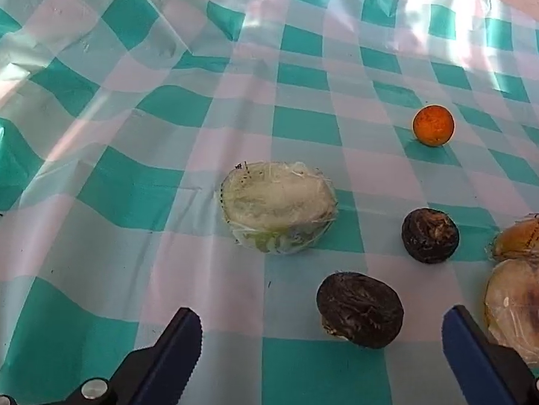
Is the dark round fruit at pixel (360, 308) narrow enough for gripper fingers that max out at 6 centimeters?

yes

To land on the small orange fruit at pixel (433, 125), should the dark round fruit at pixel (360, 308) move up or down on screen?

up

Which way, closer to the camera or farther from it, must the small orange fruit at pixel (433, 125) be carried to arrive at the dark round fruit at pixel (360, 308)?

closer

